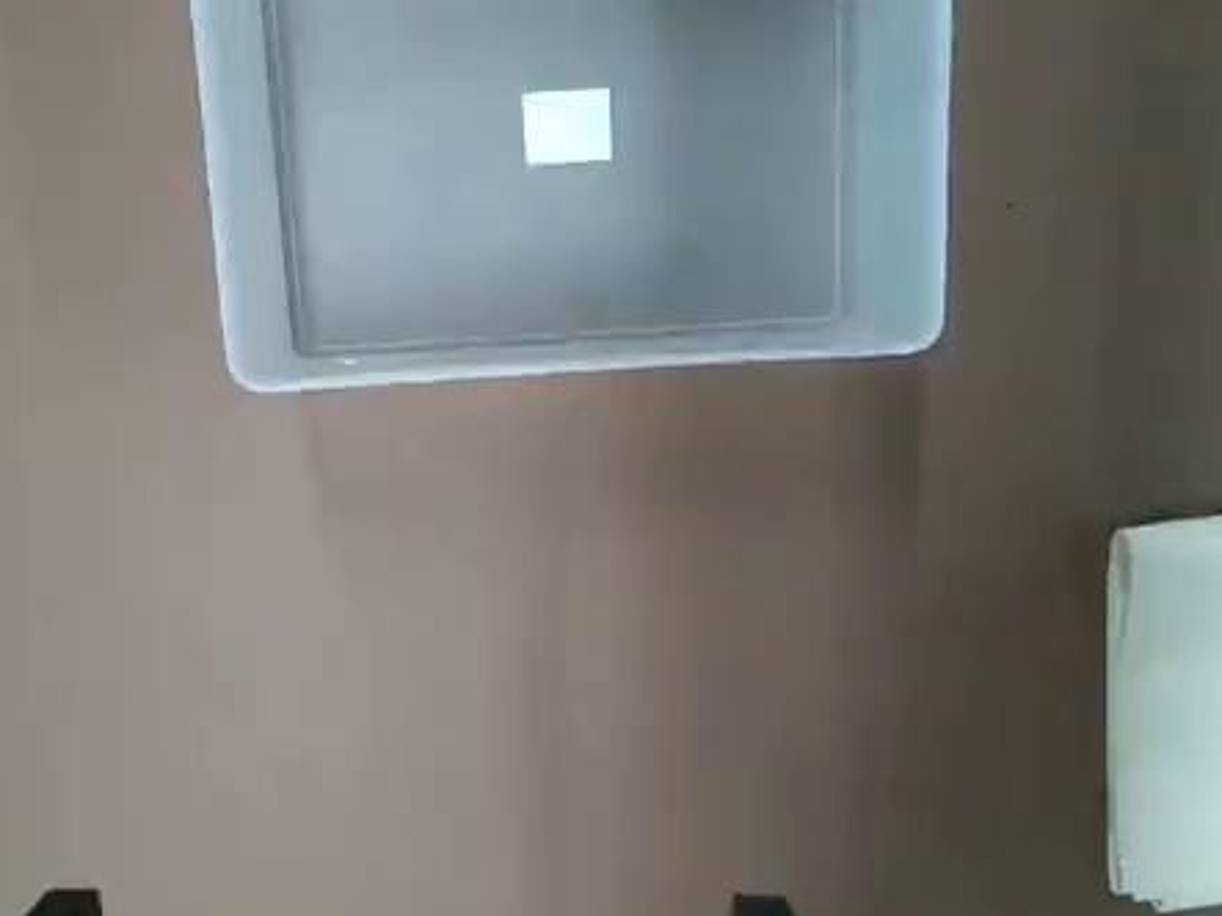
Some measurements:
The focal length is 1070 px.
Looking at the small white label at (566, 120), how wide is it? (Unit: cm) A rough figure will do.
approximately 4cm
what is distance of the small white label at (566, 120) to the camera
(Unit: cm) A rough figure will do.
approximately 55cm
